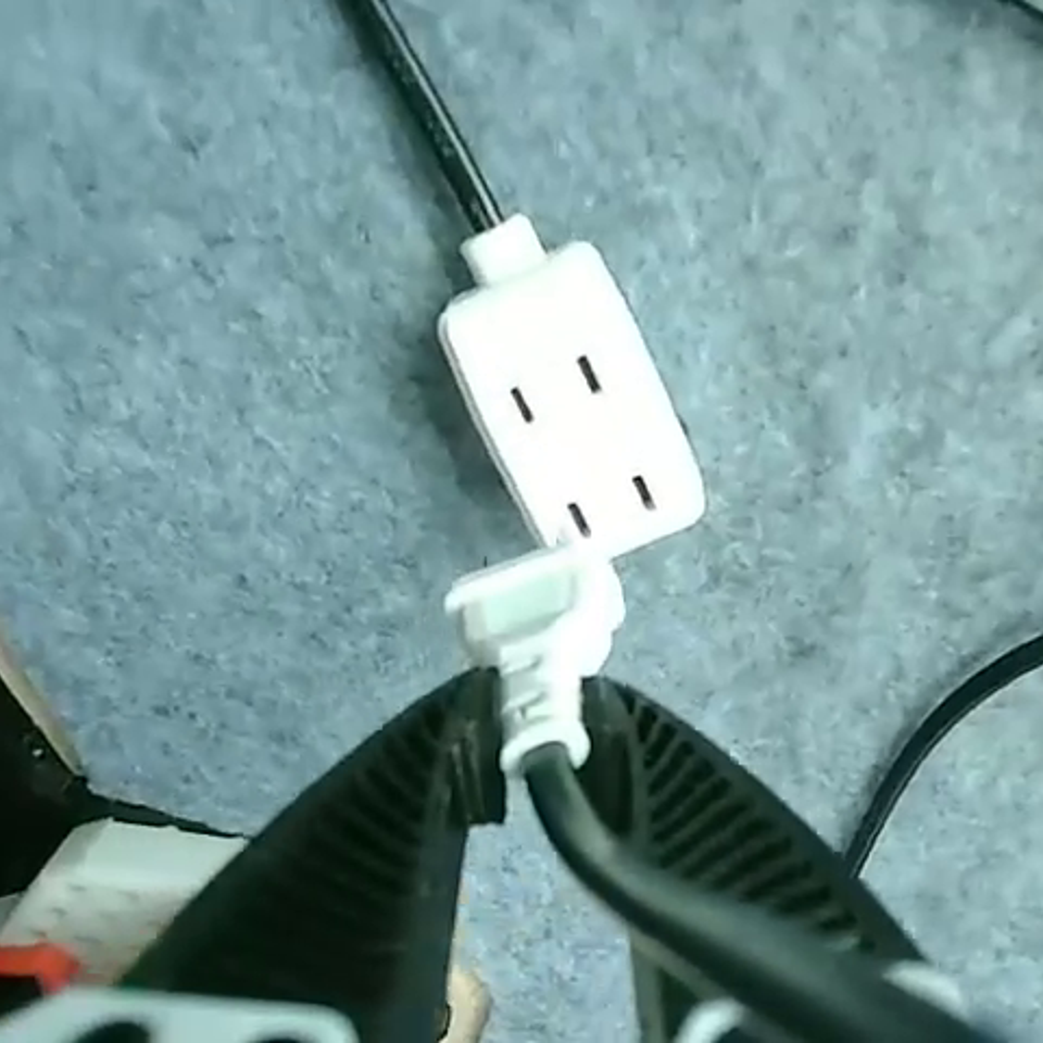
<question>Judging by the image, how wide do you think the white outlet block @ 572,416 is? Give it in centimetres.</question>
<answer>3.1</answer>
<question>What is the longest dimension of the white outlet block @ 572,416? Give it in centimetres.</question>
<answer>5.7</answer>
